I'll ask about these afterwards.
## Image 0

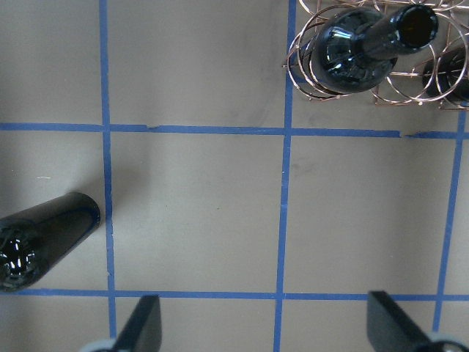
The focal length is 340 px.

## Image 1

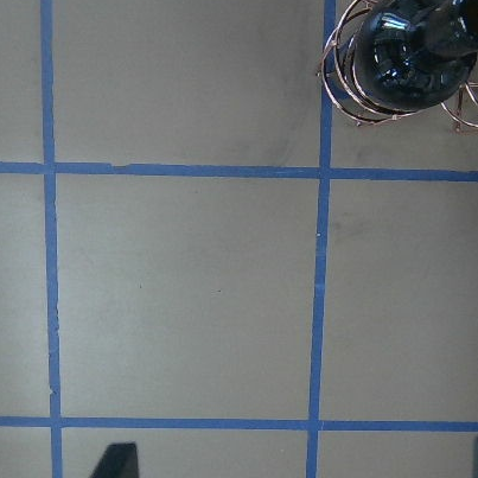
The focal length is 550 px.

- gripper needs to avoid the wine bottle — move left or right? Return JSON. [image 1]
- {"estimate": "left"}
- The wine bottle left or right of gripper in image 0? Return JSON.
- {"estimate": "left"}
